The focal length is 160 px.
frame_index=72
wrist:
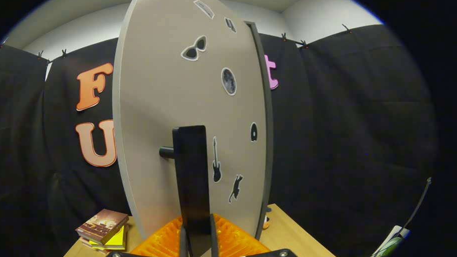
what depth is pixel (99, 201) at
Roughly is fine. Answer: 69 cm
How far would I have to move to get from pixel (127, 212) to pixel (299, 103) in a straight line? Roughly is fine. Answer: 127 cm
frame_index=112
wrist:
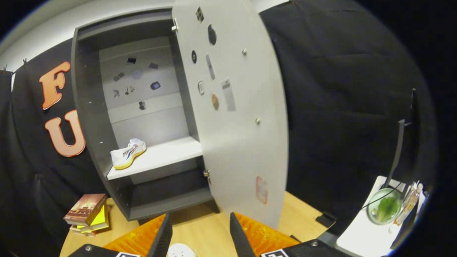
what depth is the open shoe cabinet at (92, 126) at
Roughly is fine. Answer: 39 cm
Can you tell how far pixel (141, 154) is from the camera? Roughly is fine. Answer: 57 cm
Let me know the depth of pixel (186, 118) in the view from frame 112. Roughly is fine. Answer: 74 cm
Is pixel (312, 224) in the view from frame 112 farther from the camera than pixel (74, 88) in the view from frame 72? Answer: No
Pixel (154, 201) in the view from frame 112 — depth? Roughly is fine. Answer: 50 cm
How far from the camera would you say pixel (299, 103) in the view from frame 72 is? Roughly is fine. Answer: 92 cm
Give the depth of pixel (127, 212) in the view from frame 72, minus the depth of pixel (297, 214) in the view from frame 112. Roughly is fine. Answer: 21 cm
